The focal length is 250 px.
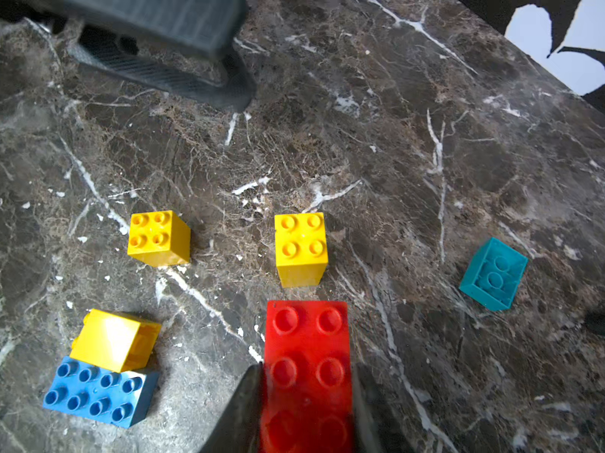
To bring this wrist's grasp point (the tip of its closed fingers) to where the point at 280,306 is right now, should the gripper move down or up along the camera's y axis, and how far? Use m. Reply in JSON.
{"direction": "up", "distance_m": 0.024}

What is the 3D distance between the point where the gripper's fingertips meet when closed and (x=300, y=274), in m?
0.087

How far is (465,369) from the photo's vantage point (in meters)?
0.205

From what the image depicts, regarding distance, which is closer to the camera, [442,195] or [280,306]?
[280,306]

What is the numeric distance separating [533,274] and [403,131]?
17.9 cm

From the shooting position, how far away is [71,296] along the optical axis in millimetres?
216

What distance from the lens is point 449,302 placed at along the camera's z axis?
22.3cm

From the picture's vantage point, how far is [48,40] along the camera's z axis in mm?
317

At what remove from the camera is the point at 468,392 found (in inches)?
7.86

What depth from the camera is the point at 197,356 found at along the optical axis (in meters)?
0.202

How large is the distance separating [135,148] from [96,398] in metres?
0.212

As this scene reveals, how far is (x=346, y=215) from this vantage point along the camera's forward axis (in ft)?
0.815

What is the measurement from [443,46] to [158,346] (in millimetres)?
447

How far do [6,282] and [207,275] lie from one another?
0.563 ft

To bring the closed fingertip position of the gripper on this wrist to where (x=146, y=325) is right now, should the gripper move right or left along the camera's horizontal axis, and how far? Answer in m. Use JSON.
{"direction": "left", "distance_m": 0.118}

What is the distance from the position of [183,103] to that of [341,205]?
208mm

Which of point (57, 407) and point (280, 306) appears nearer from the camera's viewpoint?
point (280, 306)

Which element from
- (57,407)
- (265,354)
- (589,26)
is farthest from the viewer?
(589,26)

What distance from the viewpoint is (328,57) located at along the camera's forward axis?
0.319m

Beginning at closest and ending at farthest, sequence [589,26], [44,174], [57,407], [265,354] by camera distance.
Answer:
[265,354], [57,407], [44,174], [589,26]

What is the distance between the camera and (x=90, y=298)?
0.708 feet

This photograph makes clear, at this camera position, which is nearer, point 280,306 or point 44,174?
point 280,306

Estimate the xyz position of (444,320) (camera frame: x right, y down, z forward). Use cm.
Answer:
(12.2, 7.6, 21.8)

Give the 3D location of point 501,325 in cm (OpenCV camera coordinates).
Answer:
(17.1, 8.0, 21.7)

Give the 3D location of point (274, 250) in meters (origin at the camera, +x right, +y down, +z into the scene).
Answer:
(-0.026, 0.021, 0.234)

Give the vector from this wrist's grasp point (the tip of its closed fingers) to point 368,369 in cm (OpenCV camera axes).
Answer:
(5.3, 5.5, 10.9)

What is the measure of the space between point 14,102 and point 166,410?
0.349m
